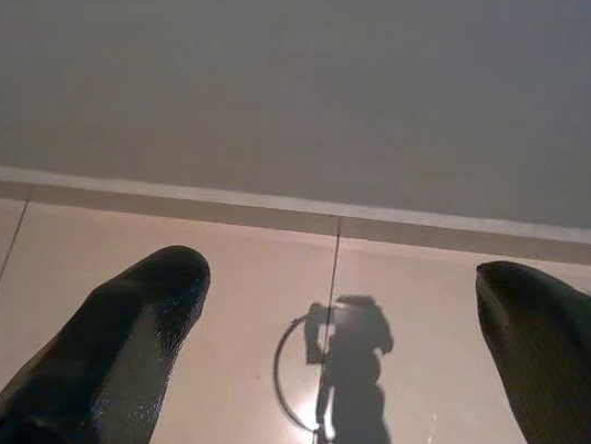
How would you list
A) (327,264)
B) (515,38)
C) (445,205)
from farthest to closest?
(327,264) → (445,205) → (515,38)

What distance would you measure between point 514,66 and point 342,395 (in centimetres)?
52.4

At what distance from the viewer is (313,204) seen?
679 mm

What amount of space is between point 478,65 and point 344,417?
536mm

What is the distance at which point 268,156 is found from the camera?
21.92 inches

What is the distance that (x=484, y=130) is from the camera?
434 millimetres

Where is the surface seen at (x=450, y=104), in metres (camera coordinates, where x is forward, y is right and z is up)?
(0.405, 0.139, 0.105)

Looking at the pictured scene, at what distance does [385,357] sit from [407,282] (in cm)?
12.3

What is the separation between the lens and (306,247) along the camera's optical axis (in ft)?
2.51

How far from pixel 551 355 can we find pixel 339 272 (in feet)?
2.23

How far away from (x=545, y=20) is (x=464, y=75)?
73 mm

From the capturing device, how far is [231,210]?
725 millimetres

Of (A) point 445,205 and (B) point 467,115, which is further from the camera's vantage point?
(A) point 445,205

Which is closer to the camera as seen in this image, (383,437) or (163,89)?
(163,89)

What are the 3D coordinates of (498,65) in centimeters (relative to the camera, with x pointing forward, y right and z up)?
(35.2, 15.8, 12.1)

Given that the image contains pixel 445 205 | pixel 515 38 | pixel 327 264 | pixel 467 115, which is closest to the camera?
pixel 515 38

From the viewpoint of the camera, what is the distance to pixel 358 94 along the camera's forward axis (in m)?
0.41

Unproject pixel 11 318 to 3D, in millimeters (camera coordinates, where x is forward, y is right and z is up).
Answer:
(797, -502, -171)

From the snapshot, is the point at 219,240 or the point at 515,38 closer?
the point at 515,38

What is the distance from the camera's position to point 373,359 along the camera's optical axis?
702mm

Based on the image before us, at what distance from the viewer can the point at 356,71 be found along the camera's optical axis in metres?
0.39

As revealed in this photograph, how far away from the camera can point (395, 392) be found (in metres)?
0.68

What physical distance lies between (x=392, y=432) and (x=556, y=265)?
367 millimetres
